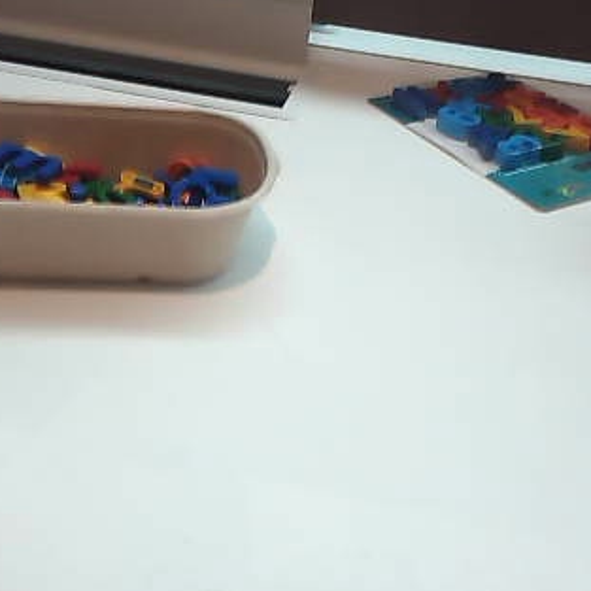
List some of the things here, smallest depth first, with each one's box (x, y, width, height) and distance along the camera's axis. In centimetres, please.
1. colorful plastic letter: [117, 170, 49, 30], 43.6 cm
2. colorful plastic letter: [495, 132, 47, 38], 54.2 cm
3. colorful plastic letter: [436, 104, 45, 36], 57.1 cm

